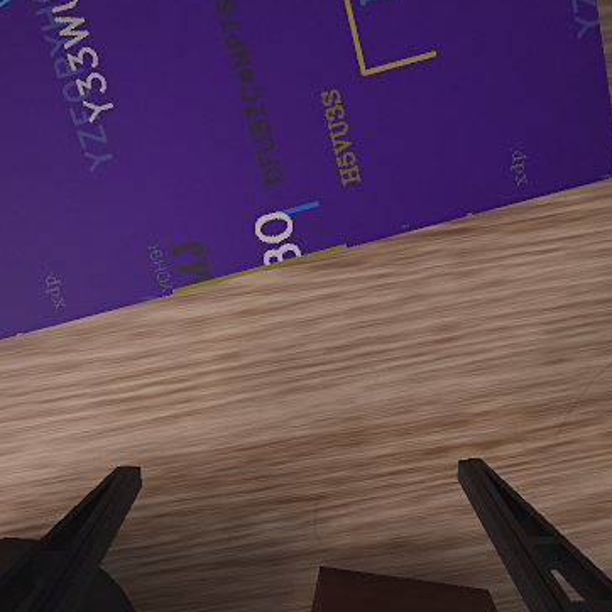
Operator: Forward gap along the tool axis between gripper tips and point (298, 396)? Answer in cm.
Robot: 2.7
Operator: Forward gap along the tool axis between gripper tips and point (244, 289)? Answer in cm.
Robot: 2.8
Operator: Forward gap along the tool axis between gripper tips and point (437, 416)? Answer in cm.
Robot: 2.6
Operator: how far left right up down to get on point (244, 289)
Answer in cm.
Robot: 1.5 left, 3.8 up
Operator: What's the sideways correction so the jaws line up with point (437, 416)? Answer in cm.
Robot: 3.9 right
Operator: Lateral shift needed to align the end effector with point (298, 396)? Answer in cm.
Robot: 0.1 left
